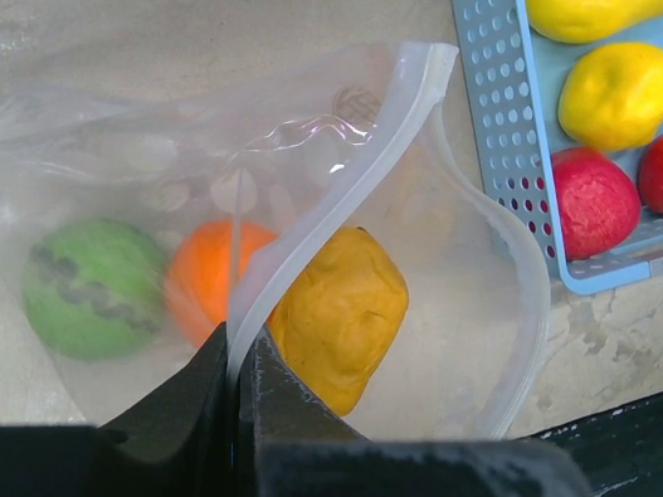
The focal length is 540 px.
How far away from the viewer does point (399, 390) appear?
420 millimetres

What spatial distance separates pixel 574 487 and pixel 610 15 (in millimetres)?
422

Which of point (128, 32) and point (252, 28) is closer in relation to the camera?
point (128, 32)

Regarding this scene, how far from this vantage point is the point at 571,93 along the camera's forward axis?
403 millimetres

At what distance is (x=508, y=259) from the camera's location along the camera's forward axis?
1.422 ft

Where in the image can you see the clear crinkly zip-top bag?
(107, 156)

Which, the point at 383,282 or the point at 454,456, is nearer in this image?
the point at 454,456

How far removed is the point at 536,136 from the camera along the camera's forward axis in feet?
1.131

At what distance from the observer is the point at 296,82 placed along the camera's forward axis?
1.203 feet

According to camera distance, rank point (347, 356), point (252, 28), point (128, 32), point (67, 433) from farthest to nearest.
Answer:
point (252, 28), point (128, 32), point (347, 356), point (67, 433)

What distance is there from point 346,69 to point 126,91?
0.492 ft

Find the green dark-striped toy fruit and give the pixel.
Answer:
[93, 287]

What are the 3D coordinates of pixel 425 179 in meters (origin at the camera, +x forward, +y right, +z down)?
(0.404, 0.068, -0.051)

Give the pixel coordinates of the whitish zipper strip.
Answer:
(359, 175)

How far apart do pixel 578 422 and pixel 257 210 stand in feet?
1.071

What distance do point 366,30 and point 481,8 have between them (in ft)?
0.250

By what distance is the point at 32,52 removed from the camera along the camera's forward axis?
0.314m

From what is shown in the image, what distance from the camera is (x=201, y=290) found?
0.267 metres

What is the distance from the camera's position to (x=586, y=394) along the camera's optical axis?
475 mm

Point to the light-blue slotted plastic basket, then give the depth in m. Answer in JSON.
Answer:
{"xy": [486, 81], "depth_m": 0.380}

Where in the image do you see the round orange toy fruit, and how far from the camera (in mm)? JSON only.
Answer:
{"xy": [208, 287], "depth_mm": 263}

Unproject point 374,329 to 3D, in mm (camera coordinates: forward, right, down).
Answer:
(235, 17, 34)
